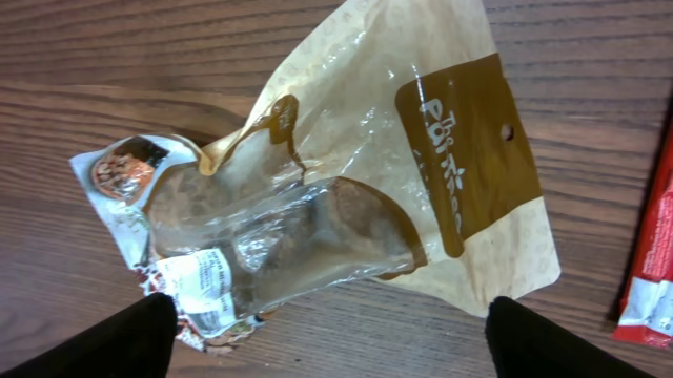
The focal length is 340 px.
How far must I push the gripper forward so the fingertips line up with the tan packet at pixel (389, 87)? 2.4 in
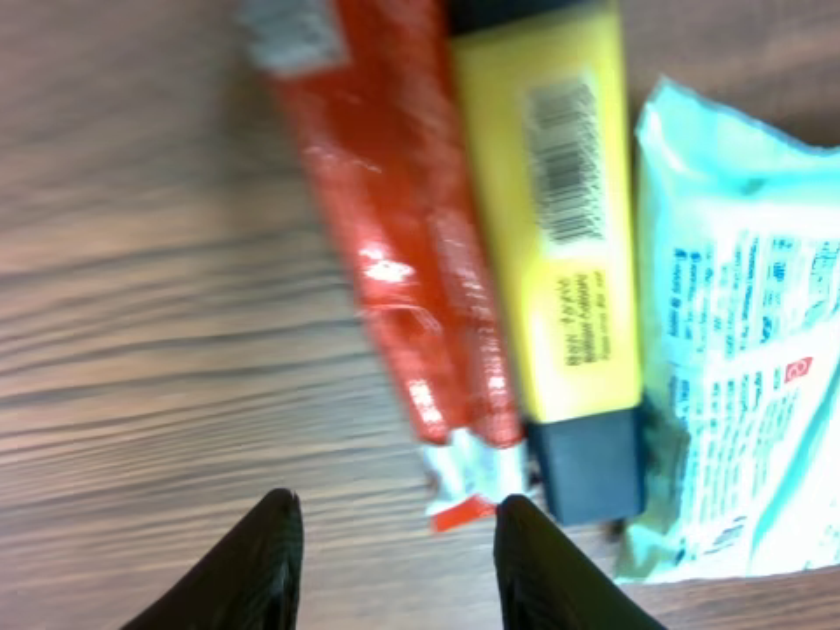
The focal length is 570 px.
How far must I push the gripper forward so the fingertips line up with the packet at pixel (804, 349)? 0.7 in
